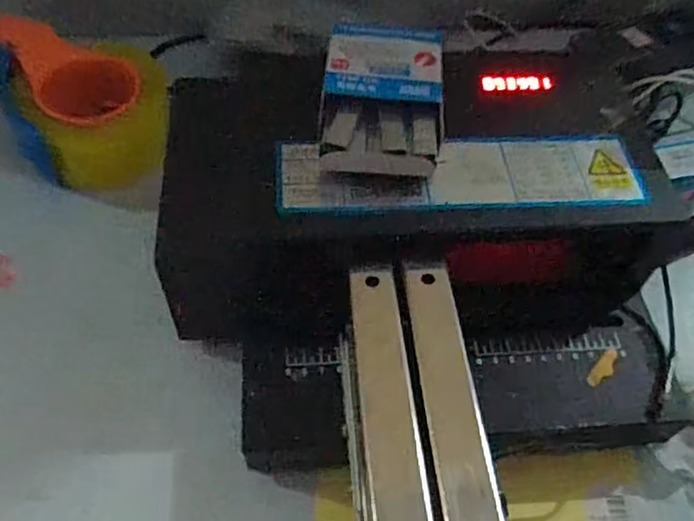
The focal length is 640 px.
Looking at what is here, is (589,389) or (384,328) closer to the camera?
(384,328)

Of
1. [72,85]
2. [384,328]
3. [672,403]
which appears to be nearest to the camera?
[384,328]

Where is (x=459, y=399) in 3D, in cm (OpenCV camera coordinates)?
(5.4, 6.6, 30.5)

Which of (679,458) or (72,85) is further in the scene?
(72,85)

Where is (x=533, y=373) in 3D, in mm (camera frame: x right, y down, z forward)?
(113, 68, 388)

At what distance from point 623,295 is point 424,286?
0.502 feet

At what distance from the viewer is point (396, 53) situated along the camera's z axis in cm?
38.3

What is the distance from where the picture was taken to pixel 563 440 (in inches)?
15.02

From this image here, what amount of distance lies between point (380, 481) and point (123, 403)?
0.684 feet

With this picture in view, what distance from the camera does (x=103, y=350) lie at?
429 millimetres

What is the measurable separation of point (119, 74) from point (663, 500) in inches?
19.07

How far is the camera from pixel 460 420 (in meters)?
0.298

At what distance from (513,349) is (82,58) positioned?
0.391 m

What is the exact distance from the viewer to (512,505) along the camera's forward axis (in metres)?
0.378

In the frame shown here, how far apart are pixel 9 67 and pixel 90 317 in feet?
0.673

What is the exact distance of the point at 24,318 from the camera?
43.4 centimetres

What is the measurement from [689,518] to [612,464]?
0.051 metres

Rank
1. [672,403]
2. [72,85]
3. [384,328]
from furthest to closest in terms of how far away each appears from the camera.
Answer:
1. [72,85]
2. [672,403]
3. [384,328]

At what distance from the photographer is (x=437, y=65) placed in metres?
0.376

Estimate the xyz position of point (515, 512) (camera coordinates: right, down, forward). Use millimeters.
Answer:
(99, 149, 377)

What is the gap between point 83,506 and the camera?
0.373 m

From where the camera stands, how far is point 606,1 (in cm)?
63.1

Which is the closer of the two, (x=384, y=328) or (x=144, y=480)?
(x=384, y=328)
